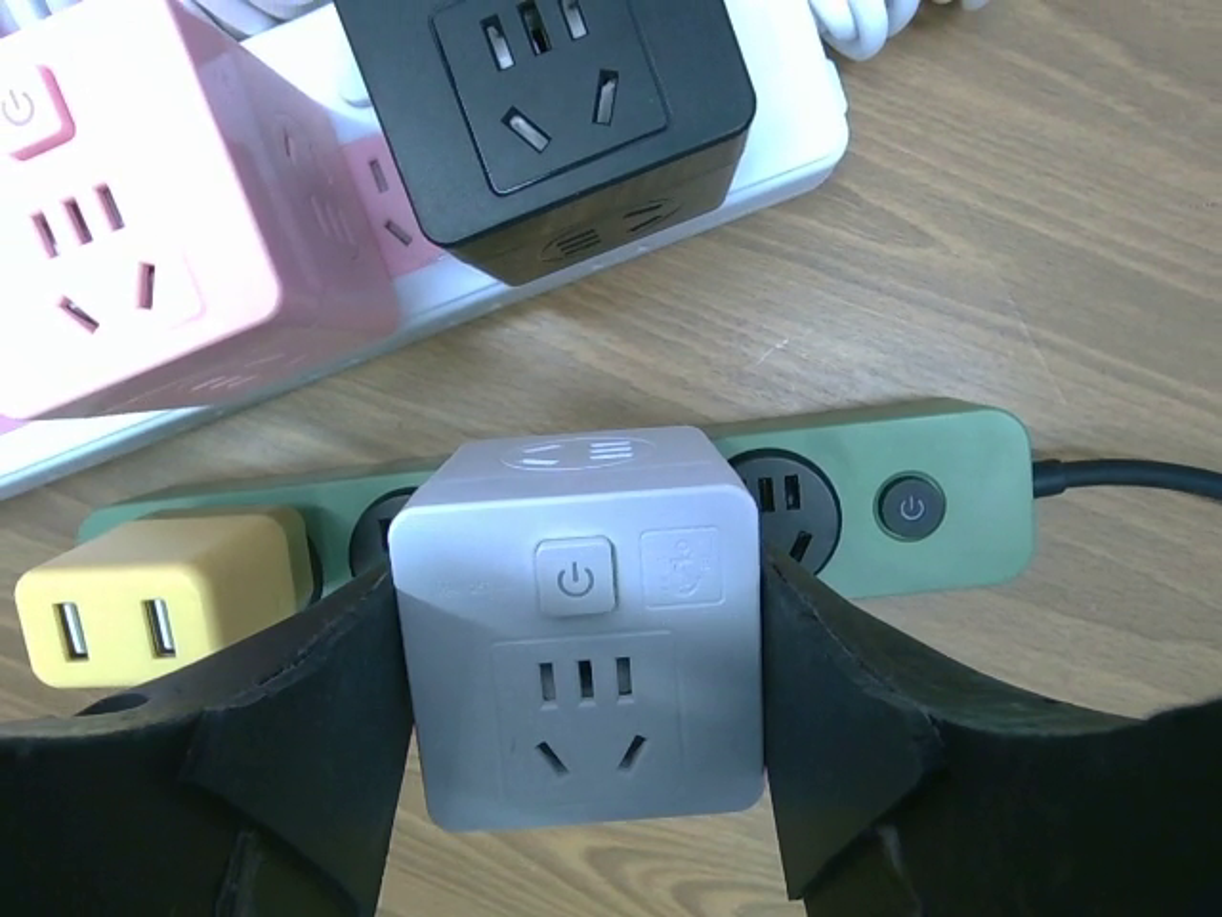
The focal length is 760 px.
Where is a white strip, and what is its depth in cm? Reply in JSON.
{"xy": [802, 134], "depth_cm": 17.6}
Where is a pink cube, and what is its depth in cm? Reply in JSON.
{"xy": [115, 287], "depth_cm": 12.8}
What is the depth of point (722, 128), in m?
0.120
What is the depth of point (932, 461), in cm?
18.8
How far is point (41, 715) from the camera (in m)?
0.238
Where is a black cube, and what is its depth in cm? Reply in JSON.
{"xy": [554, 96], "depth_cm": 11.9}
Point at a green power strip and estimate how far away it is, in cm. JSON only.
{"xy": [917, 505], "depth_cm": 18.9}
